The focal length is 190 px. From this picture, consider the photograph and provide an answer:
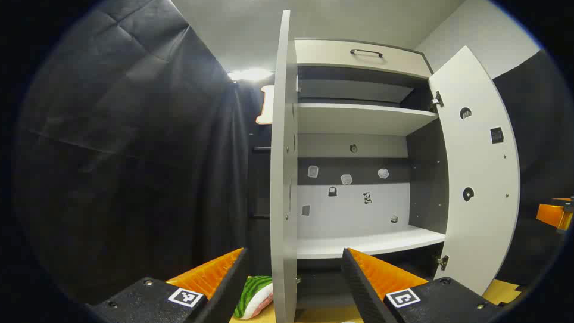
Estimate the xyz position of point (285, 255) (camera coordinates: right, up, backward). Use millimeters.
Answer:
(-3, -123, -195)

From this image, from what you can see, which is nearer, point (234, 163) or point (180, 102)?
point (180, 102)

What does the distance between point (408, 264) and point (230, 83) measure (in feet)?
4.755

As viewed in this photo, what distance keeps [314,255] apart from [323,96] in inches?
25.58

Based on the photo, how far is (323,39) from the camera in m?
0.540

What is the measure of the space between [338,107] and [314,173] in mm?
299

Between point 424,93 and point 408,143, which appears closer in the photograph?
point 424,93

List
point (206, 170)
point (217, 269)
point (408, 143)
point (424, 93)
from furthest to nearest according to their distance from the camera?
point (206, 170), point (408, 143), point (424, 93), point (217, 269)

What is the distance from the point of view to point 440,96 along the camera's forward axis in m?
0.411

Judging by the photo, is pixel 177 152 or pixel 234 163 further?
pixel 234 163

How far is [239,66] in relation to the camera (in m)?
1.068

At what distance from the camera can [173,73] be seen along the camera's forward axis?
0.537 metres

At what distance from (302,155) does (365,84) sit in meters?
0.385

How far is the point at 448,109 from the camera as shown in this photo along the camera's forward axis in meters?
0.382

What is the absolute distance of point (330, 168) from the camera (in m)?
0.689

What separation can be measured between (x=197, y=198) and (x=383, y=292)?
0.821 metres

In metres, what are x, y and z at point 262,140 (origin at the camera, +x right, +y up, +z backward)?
(-0.136, 0.131, -1.058)

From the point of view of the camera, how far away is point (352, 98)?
2.370 ft

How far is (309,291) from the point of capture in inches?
18.38

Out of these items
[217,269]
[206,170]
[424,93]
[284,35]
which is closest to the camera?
[217,269]

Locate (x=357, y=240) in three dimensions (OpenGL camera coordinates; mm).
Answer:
(219, -281, -520)

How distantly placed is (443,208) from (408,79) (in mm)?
502

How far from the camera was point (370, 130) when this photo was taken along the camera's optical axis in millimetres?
656
